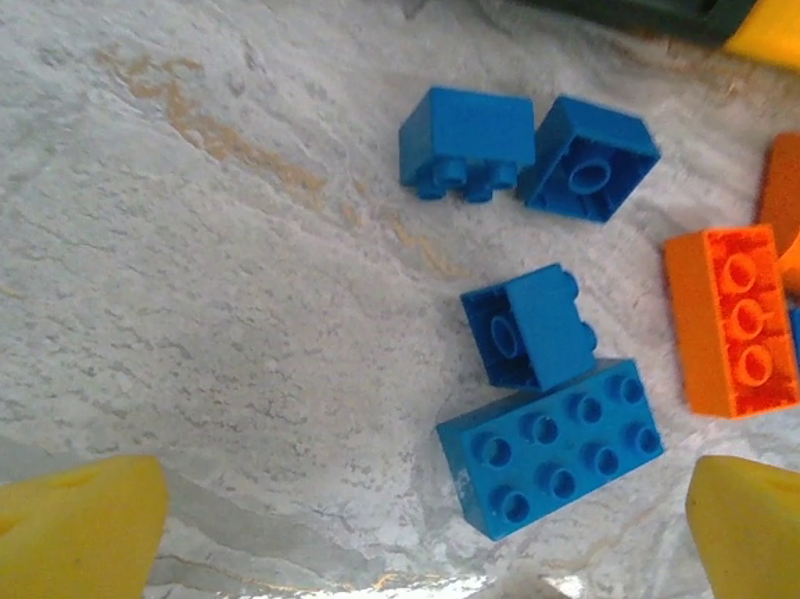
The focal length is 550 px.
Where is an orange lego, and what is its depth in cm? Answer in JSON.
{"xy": [727, 296], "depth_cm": 18.9}
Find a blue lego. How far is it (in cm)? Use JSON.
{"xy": [465, 142], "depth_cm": 14.8}
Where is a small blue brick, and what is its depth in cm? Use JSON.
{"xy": [537, 344], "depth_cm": 14.7}
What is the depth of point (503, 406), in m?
0.164
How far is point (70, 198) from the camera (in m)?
0.144
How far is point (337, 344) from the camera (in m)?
0.162
